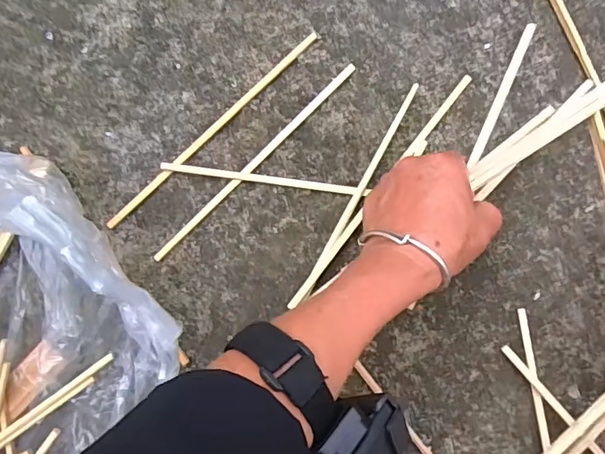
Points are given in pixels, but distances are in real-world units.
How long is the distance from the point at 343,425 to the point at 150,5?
364 mm

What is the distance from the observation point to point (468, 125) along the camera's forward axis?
1.344ft

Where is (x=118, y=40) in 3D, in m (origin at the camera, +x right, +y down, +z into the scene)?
(-0.156, -0.158, 0.433)

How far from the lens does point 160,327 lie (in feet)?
1.196

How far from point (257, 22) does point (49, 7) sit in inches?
7.16

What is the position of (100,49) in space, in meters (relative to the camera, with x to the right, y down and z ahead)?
(-0.173, -0.151, 0.435)

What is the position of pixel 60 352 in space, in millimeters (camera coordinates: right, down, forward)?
(-200, 103, 420)

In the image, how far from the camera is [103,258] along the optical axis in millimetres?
374

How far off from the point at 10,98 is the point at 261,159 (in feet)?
0.749

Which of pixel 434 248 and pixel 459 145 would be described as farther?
pixel 459 145

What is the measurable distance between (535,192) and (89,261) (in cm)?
33.3

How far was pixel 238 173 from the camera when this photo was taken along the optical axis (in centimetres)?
42.2

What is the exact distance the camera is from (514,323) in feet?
1.347

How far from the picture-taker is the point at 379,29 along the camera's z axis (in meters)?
0.412

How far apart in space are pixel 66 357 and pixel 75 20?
0.932 feet

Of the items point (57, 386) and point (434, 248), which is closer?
point (434, 248)

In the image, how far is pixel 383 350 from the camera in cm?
42.3

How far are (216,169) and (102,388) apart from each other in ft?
0.686

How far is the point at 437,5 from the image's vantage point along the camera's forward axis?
406mm

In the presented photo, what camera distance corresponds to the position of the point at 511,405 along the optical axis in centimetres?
41.4

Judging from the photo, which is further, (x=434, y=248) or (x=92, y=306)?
(x=92, y=306)
